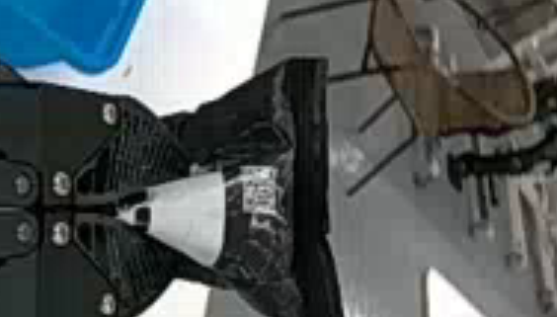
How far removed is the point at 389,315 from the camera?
2422 millimetres

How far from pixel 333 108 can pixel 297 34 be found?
32.3 centimetres

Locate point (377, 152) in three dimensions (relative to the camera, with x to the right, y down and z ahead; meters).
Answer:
(0.444, -0.026, 2.827)

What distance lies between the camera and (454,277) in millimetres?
3055

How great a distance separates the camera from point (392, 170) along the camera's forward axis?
2.88 metres

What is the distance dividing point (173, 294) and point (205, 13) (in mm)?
315

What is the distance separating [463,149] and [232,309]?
2.32 meters

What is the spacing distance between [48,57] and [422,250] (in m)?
2.56

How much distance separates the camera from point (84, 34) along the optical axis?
49.1cm

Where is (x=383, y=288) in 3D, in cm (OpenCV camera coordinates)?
(41.3, 51.0, 246.6)

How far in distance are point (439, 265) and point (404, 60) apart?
1222 mm

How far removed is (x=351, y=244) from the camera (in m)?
2.37

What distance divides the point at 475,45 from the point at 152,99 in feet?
13.82

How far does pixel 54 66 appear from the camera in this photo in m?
0.52

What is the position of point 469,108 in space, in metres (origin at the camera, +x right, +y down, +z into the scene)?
(0.613, -0.163, 2.011)

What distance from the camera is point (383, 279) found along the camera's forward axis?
2490mm

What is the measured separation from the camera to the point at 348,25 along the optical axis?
302.0 centimetres

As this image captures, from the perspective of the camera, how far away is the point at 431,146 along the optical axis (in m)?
3.15
